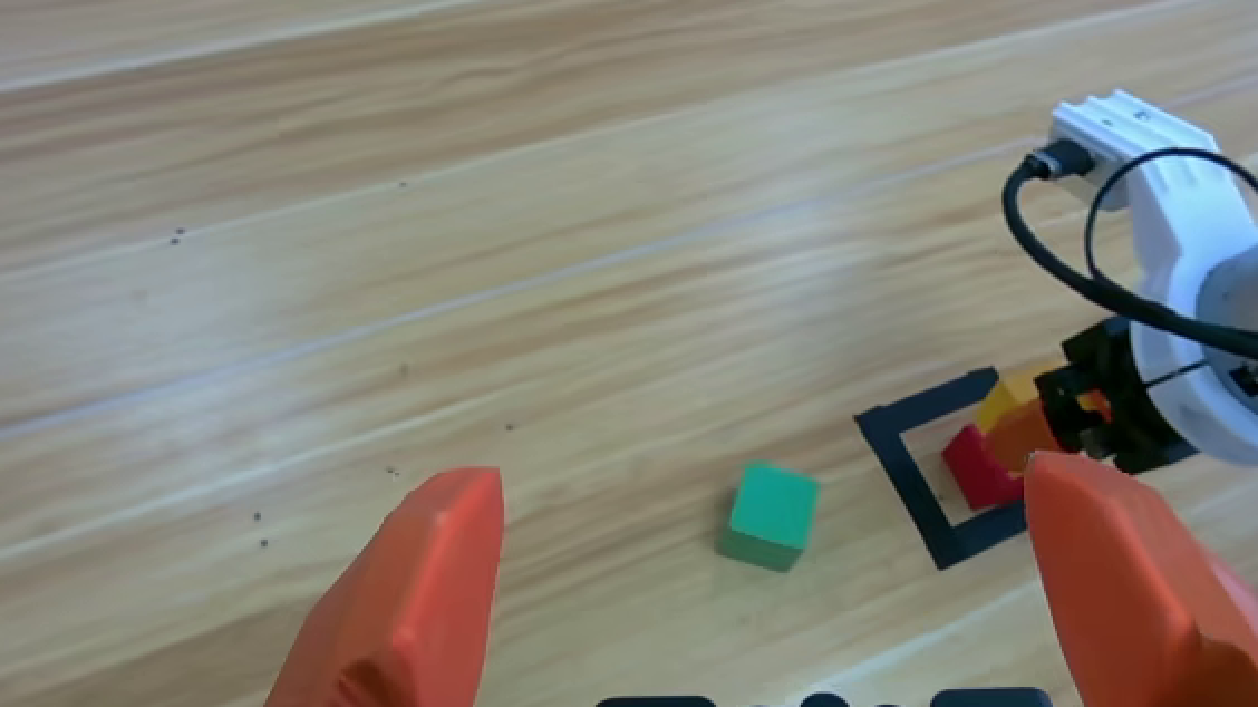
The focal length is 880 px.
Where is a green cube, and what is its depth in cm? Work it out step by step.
Location: (772, 516)
Edges: (754, 566), (787, 468)
Size in the image = √((787 − 754)² + (566 − 468)²) = 103 px
Physical size ≈ 5.5 cm
Distance from the camera = focal length × physical size ÷ size in the image = 880 × 5.5 ÷ 103 = 47.0 cm
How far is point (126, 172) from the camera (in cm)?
53.2
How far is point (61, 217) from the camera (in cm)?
51.3
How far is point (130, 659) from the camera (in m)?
0.416
